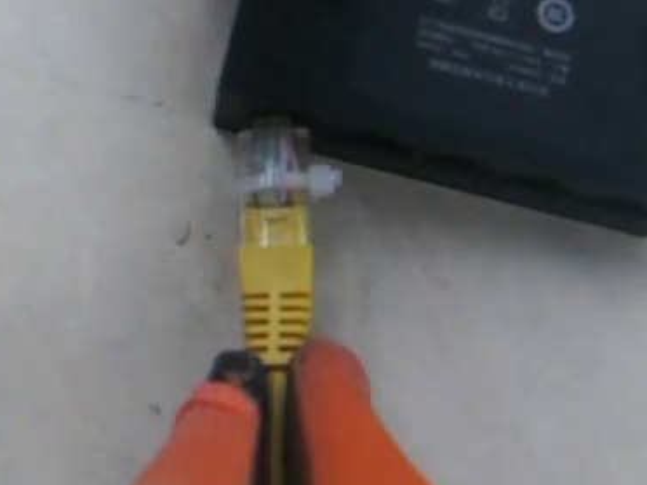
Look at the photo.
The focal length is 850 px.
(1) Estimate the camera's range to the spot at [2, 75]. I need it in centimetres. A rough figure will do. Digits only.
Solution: 14
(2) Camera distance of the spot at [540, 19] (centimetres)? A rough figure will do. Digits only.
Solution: 14
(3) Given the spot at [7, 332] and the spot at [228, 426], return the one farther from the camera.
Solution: spot at [7, 332]
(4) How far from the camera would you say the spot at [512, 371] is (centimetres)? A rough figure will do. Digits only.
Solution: 15
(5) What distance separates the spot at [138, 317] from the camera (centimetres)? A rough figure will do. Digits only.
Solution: 14
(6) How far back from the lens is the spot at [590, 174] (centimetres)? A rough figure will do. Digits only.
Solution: 13
